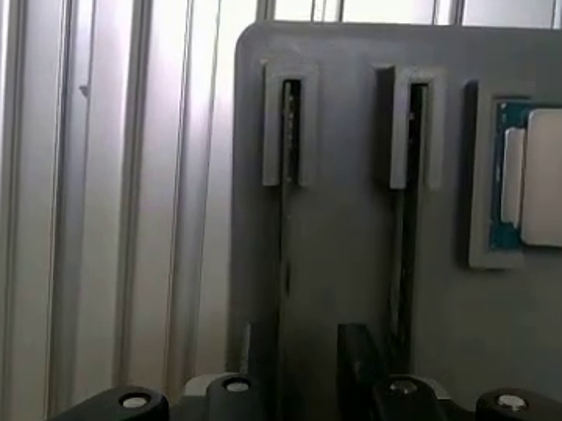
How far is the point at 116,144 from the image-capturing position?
0.654 feet

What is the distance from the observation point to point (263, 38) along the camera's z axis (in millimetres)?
191

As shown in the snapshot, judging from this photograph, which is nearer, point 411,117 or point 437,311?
point 411,117

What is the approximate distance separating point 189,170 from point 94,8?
6.1 cm

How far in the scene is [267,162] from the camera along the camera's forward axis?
174 mm

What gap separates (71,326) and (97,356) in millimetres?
14

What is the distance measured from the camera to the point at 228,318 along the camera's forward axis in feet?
0.678

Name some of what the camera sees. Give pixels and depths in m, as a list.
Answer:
- ram (403, 208): 0.187 m

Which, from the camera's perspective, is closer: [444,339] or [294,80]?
[294,80]

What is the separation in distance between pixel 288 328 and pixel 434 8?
0.375ft

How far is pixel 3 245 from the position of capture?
203mm

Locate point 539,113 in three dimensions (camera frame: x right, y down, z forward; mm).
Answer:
(77, -29, 184)

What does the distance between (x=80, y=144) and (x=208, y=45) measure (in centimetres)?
5.3

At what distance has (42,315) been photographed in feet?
0.678

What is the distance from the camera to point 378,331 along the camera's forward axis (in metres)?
0.205

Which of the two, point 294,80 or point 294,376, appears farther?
point 294,376

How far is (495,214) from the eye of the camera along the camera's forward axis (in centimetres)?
19.1

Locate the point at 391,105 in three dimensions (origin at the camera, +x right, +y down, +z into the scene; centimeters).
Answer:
(3.2, -3.0, 17.6)
